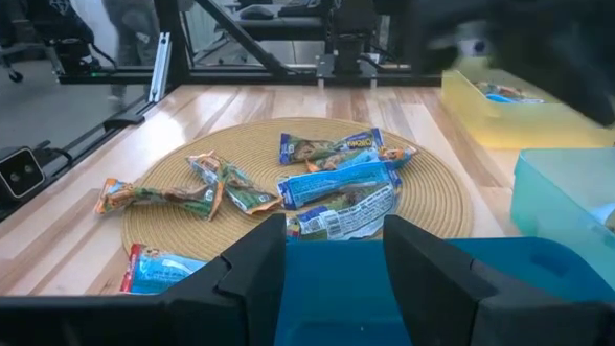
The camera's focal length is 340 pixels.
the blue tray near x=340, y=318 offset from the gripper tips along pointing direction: 8.8 cm
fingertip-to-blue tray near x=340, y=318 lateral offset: Right: 1.5 cm
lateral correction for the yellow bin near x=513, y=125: Right
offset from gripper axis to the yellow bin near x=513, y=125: Right: 26.8 cm / down: 5.0 cm
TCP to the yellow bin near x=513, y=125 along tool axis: 34.4 cm
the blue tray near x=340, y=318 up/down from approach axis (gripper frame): Down: 12.5 cm
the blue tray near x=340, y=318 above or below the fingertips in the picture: Below
